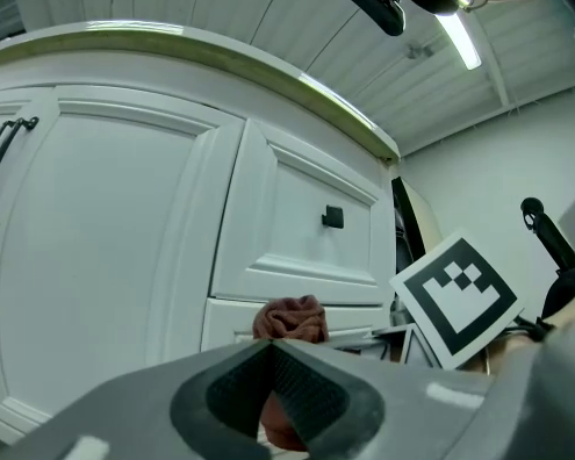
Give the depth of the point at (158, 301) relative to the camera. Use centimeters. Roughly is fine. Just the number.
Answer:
12
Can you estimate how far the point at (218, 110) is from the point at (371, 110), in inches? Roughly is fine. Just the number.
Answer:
111
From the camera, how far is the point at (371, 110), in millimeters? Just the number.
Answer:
2176
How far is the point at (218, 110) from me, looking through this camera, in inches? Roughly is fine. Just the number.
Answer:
8
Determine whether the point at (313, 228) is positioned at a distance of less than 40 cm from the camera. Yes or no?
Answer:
yes
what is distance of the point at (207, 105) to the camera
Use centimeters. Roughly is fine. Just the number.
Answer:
19
